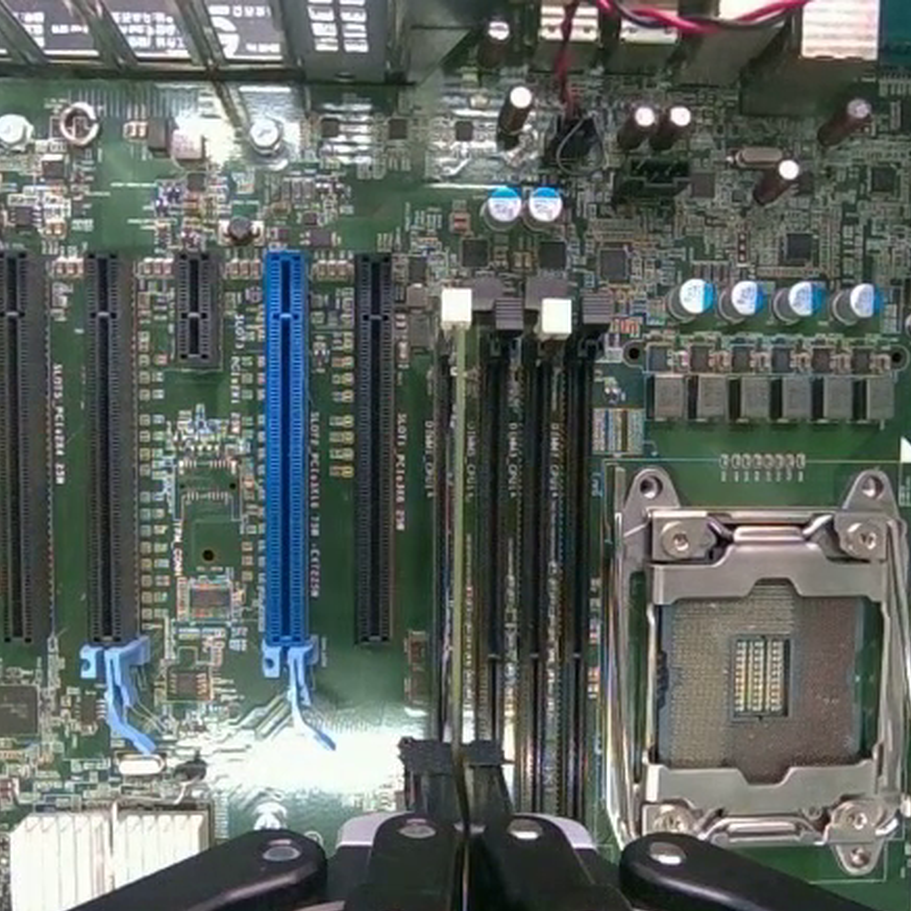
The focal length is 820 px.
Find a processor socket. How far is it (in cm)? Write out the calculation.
Pixel: (761, 699)
Edge pixels: (765, 843), (772, 510)
Size in the image = √((772 - 765)² + (843 - 510)²) = 333 px
Physical size ≈ 8.3 cm
Depth = focal length × physical size / size in the image = 820 × 8.3 / 333 = 20.4 cm
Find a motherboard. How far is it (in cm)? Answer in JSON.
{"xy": [261, 438], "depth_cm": 19.8}
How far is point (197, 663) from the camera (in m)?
0.20
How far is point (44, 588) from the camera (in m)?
0.20
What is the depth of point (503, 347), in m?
0.19
